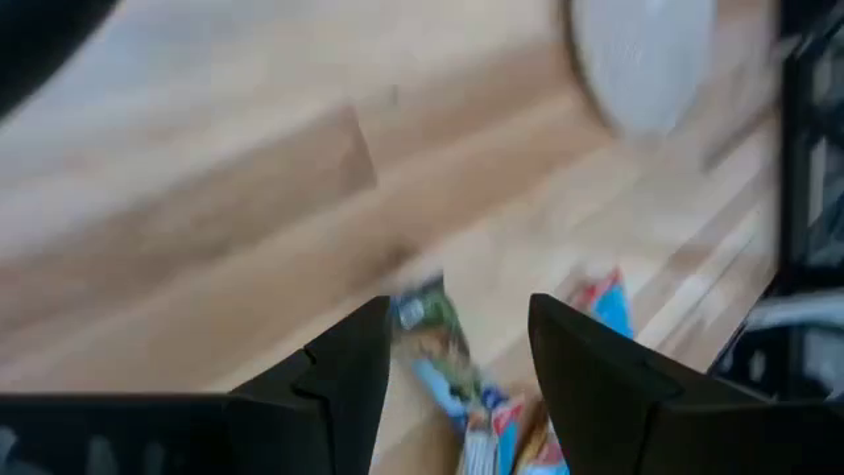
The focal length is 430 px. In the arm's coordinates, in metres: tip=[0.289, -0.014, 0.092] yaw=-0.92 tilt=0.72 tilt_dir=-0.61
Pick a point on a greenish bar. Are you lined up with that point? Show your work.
Greenish bar: pixel (442, 350)
Spot straight below the gripper: (299, 259)
Offset right in the picture ≈ 0.059 m
Offset up in the picture ≈ -0.048 m
Picture right, in the arm's axes = (cos(yaw), sin(yaw)) = (cos(-0.92), sin(-0.92)) = (0.606, -0.796)
Picture up, in the arm's axes = (-sin(yaw), cos(yaw)) = (0.796, 0.606)
Move = offset right · picture right + offset up · picture up = 0.059 · (0.606, -0.796) + (-0.048) · (0.796, 0.606) = (-0.002, -0.076) m
Goal = tip + move = (0.289, -0.014) + (-0.002, -0.076) = (0.287, -0.090) m
Distance to move = √((-0.002)² + (-0.076)²) = 0.076 m
Lined up (within 0.02 m)? 0.076 ≥ 0.02, so no
